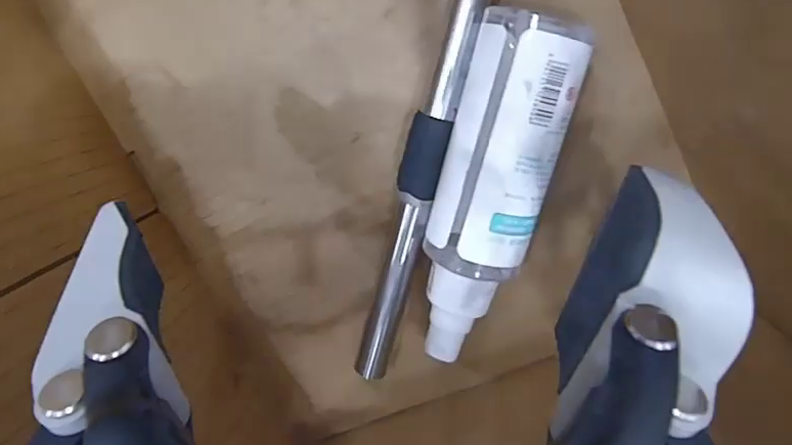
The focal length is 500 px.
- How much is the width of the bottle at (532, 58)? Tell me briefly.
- To fit around the bottle at (532, 58), the fingers should spread 1.5 inches.
